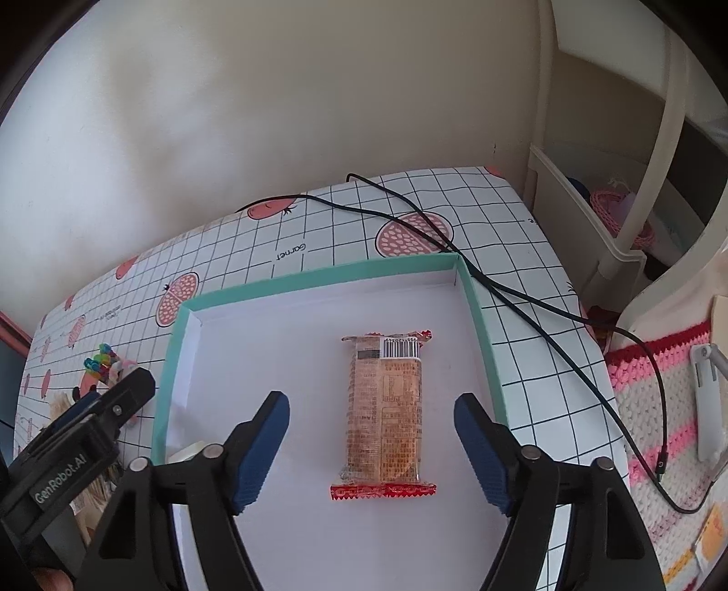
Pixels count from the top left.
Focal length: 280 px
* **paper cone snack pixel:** can't see any paper cone snack
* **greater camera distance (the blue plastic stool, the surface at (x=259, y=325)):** no blue plastic stool in this image
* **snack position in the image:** (x=385, y=409)
